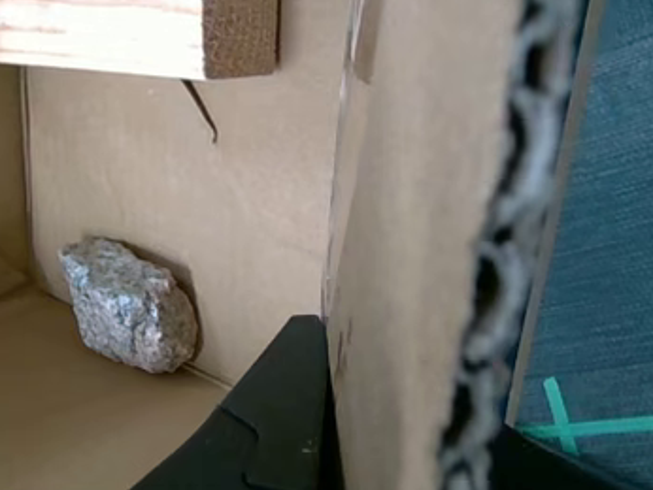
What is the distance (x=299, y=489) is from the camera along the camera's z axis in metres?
0.06

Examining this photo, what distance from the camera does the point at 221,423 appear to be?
72 mm

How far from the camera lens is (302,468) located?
0.209 ft

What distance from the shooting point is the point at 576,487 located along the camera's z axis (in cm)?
6.2

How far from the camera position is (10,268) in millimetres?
321

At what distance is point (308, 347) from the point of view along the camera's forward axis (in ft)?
0.31

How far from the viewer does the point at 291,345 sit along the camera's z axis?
95 millimetres

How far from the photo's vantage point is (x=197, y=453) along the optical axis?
0.215 feet

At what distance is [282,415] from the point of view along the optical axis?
7.4cm
